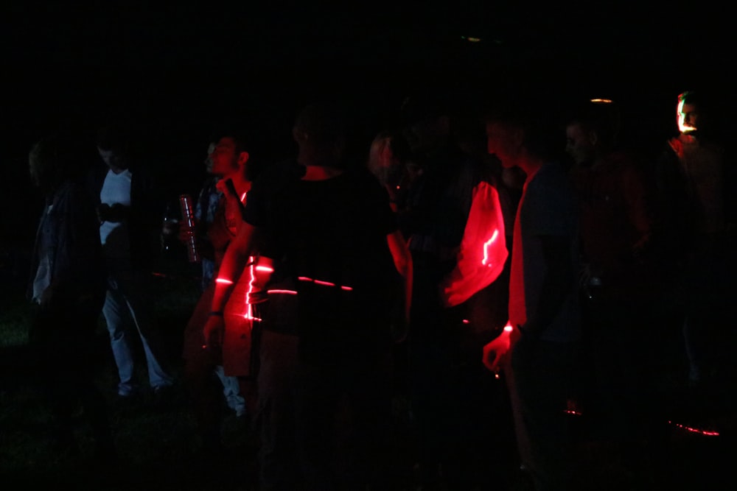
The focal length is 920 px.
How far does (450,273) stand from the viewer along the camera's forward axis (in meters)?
4.70

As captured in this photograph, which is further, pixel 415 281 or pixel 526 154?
pixel 415 281

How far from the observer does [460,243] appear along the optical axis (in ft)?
15.3

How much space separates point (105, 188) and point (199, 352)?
2546mm

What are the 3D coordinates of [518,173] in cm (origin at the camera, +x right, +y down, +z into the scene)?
(101, -49, 623)

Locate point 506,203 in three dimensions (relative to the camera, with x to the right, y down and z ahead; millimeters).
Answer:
(731, -222, 4875)

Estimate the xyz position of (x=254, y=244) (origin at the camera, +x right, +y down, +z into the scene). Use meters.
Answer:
(-0.49, -0.01, 3.98)

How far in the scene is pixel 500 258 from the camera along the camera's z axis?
471 cm

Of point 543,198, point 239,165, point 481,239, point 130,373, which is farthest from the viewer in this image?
point 130,373

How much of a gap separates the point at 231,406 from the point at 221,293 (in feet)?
8.56

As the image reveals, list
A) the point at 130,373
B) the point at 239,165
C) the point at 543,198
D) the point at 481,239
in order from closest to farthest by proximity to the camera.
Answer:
1. the point at 543,198
2. the point at 481,239
3. the point at 239,165
4. the point at 130,373

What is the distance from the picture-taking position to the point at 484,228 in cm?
466

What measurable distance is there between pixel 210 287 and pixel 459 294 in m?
1.48

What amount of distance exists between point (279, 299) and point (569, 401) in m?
3.09

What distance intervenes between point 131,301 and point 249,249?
339cm

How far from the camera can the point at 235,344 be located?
4.91m

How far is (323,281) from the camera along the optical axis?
3861 millimetres

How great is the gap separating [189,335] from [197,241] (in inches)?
24.8

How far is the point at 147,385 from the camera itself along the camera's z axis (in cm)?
739

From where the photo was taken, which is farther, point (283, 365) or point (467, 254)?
point (467, 254)

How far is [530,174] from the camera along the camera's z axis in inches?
159

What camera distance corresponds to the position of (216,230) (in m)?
5.36
